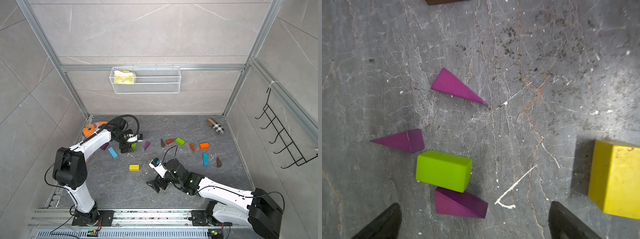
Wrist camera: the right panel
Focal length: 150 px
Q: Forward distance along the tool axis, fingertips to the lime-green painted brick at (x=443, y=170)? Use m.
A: Around 0.068 meters to go.
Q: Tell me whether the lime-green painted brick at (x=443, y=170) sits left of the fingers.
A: Yes.
